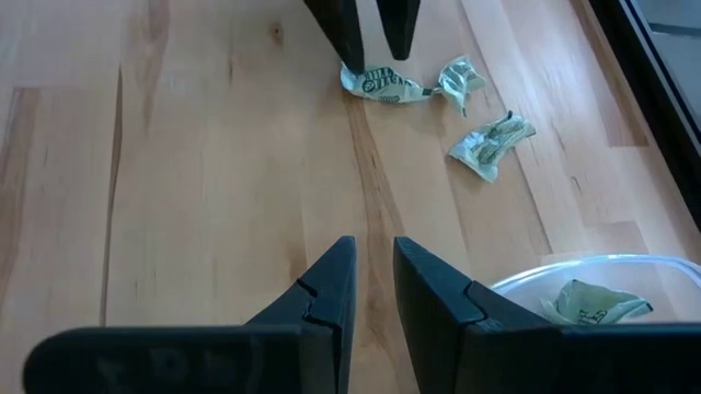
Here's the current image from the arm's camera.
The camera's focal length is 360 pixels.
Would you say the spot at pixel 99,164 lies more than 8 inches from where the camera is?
No.
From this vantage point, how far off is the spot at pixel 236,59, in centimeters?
About 20.3 centimeters.
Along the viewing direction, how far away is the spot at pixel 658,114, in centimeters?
About 26.6 centimeters.
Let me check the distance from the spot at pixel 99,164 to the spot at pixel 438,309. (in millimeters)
About 168 millimeters.
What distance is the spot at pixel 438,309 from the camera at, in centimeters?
About 7.2 centimeters.
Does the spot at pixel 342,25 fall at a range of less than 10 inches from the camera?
Yes.
